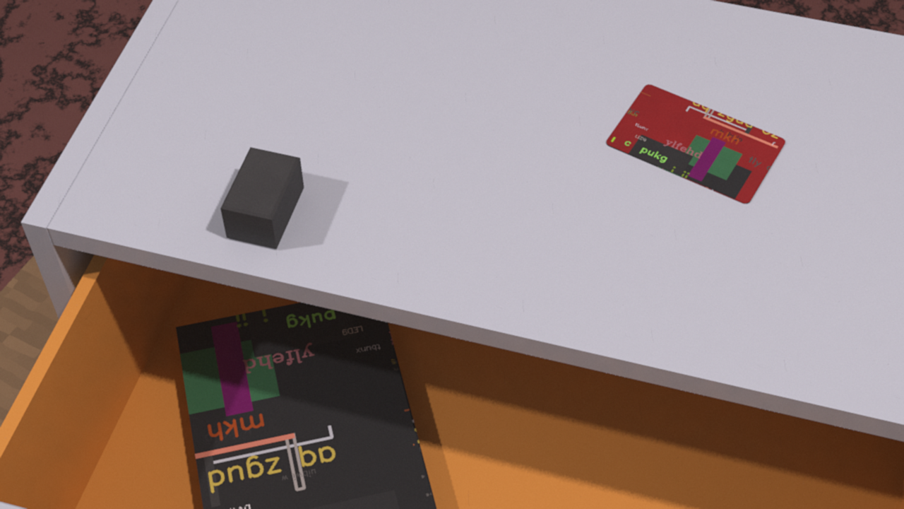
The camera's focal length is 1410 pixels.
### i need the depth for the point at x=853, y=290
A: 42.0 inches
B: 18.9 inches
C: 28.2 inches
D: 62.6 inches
C

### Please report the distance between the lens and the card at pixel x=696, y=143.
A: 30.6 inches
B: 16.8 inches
A

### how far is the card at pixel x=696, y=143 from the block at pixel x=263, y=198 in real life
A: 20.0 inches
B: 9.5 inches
B

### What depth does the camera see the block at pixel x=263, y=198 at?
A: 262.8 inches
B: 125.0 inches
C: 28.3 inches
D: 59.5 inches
C

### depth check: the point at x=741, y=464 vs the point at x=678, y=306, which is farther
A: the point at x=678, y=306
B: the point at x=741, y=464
B

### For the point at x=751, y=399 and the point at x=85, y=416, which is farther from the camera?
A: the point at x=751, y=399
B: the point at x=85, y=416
B

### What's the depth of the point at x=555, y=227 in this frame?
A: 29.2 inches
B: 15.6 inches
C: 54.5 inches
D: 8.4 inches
A

